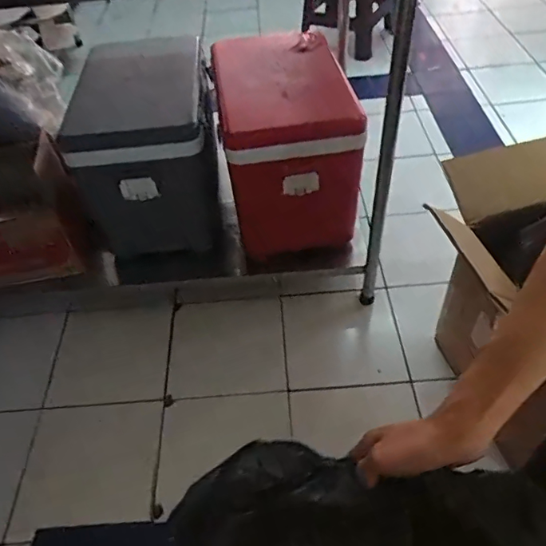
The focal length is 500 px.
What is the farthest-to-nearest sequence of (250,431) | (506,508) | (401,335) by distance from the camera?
(401,335)
(250,431)
(506,508)

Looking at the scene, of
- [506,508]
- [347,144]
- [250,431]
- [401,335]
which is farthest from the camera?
[401,335]

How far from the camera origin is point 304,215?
122.7 centimetres

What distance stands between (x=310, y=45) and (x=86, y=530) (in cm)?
130.0

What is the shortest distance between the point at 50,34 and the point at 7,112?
1334 mm

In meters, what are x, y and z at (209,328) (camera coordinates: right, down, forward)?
(-0.172, 0.150, 1.356)

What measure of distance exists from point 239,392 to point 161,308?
0.33 m

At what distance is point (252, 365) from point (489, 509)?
34.56 inches

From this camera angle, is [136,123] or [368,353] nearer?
[368,353]

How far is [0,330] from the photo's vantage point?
1334mm

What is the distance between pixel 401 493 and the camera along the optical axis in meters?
0.45

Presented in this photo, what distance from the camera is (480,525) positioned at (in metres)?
0.43

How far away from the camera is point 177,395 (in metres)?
1.23

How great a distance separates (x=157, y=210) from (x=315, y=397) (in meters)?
0.62

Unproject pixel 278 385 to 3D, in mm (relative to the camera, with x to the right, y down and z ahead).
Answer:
(13, 278, 1244)

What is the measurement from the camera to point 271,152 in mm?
1086

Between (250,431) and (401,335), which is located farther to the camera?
(401,335)

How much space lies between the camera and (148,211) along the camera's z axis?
4.181 feet

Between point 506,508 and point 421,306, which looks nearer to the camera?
point 506,508

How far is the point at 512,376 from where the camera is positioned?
0.39 m

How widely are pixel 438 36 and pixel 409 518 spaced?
2.68m

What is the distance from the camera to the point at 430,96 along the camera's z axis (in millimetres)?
2459

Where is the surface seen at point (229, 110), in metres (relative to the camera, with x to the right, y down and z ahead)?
(-0.125, -0.467, 1.441)
